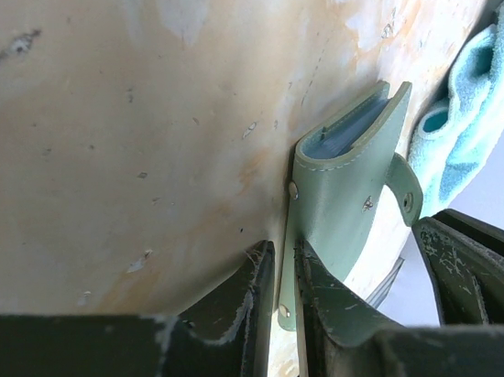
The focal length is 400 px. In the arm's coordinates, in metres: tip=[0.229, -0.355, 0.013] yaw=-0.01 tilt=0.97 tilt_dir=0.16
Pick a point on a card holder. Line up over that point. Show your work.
Card holder: at (345, 179)
Going straight down, the gripper lands at: (269, 242)
Error right in the image ≈ 0.022 m
Error up in the image ≈ 0.024 m
Image right, in the arm's axes = (cos(yaw), sin(yaw)) = (cos(-0.01), sin(-0.01)) = (1.000, -0.010)
Image up, in the arm's axes = (-sin(yaw), cos(yaw)) = (0.010, 1.000)
Move = error right * image right + error up * image up = 0.022 * (1.000, -0.010) + 0.024 * (0.010, 1.000) = (0.022, 0.024) m
Goal = tip + move = (0.229, -0.355) + (0.022, 0.024) = (0.251, -0.331) m
Distance to move = sqrt(0.022^2 + 0.024^2) = 0.033 m
Lined up before the move (within 0.02 m)? 0.033 >= 0.02, so no
